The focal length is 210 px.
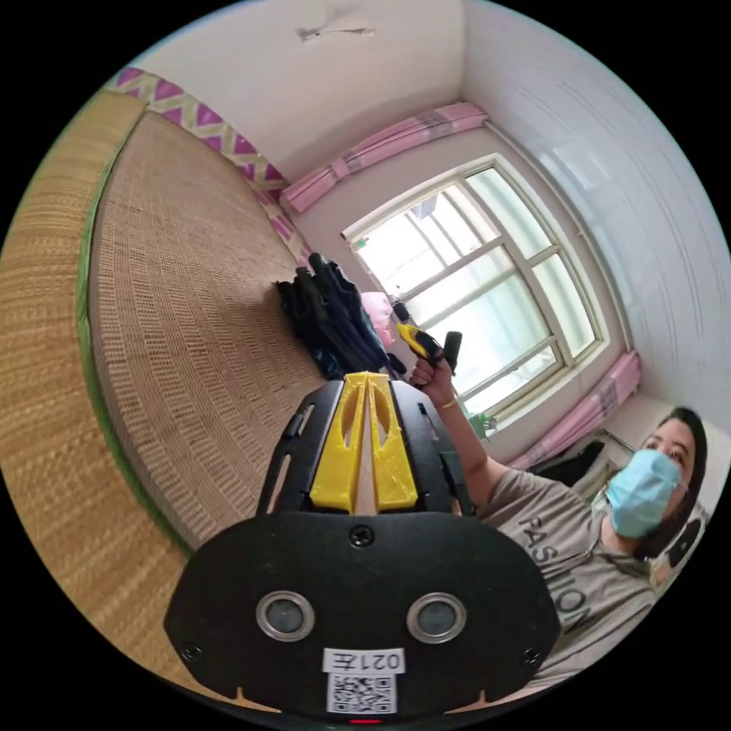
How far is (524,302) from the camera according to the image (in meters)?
1.956

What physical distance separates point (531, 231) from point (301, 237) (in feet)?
8.661

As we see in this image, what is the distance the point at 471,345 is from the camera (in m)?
2.156

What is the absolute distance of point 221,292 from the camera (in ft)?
1.441

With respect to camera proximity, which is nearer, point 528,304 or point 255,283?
point 255,283

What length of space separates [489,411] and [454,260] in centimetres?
171.9

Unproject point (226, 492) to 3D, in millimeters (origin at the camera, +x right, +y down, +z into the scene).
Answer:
(-191, 163, 227)

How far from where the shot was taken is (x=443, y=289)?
2.068 metres

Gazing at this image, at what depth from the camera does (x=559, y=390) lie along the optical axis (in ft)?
6.009

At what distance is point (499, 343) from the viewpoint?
2105mm

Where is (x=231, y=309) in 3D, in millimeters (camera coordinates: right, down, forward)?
(-331, -153, 450)

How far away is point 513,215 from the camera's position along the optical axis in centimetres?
175.8

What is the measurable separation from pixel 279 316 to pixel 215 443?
498mm

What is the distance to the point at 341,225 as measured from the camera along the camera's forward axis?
1.894m

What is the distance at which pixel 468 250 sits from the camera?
1947mm

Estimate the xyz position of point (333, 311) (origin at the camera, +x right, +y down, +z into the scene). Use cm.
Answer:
(-11.2, -19.6, 67.7)

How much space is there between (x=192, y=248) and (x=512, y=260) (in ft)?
8.831

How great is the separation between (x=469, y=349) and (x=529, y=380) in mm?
869

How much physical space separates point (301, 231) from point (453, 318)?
187.2 centimetres

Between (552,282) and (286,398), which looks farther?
(552,282)

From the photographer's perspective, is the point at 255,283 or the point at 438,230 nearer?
the point at 255,283
